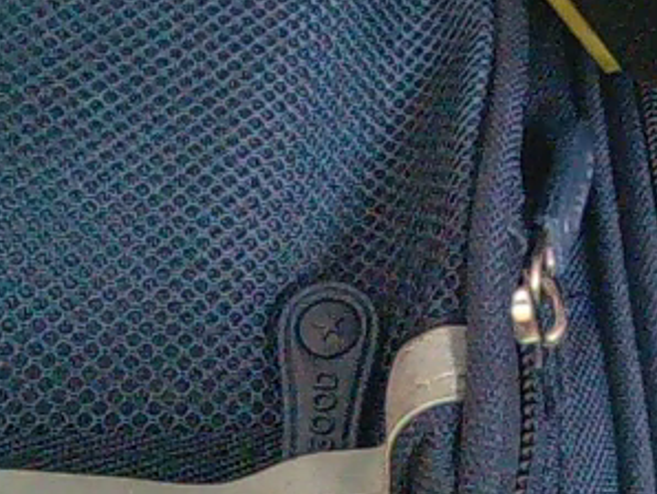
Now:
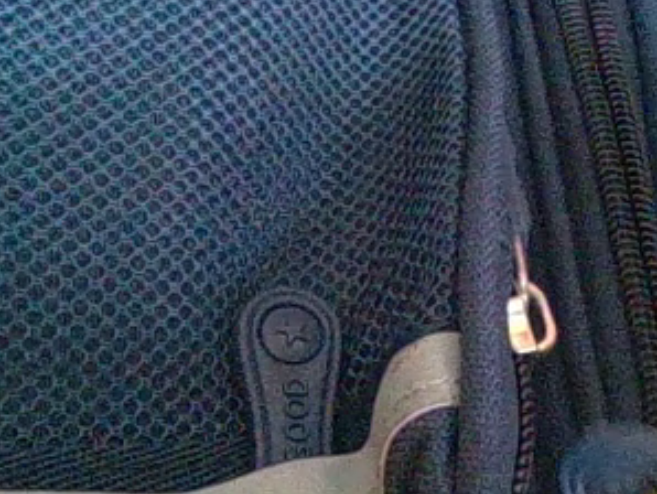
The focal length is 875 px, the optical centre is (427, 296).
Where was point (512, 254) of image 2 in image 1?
moved
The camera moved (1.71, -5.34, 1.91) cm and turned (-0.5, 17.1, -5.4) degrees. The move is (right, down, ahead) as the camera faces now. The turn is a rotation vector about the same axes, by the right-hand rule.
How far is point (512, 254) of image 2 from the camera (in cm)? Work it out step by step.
Match in image 1: it moved, so can't triangulate
Depth by eye ~ 11.0 cm
